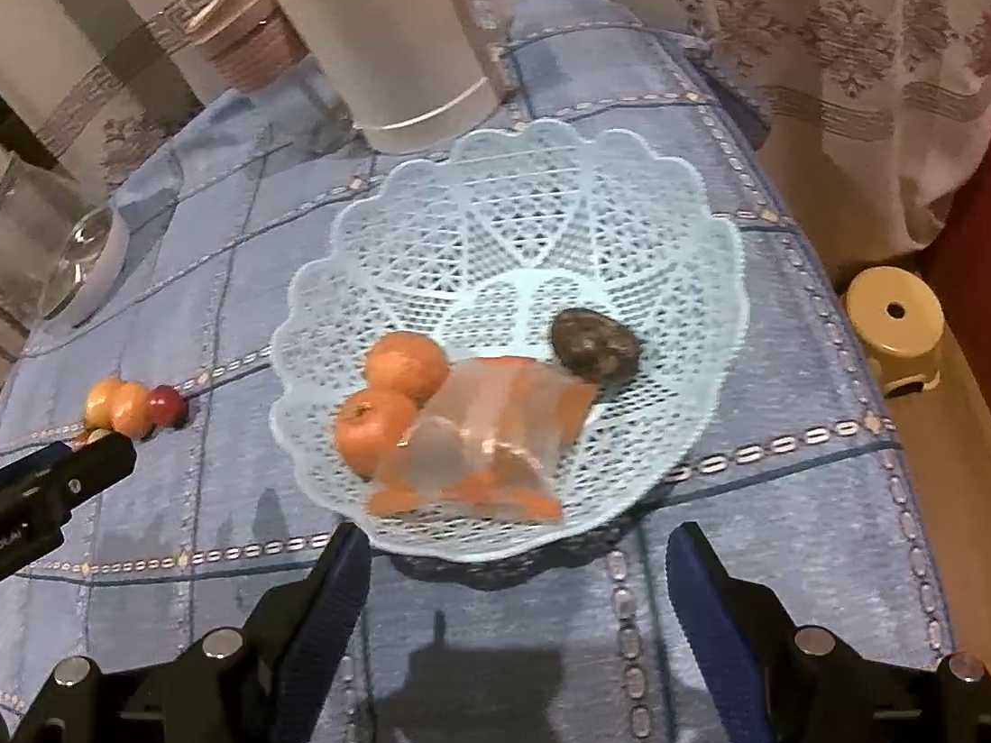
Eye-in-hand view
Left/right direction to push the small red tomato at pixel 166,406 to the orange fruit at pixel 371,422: right.
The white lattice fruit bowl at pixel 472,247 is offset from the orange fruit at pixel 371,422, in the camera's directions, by 1.4 inches right, 3.6 inches up and 3.1 inches forward.
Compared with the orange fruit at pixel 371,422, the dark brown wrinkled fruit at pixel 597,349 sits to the right in the photo.
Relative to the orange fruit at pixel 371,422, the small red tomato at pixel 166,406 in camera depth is farther.
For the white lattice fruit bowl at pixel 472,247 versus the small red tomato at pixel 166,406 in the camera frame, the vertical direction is up.
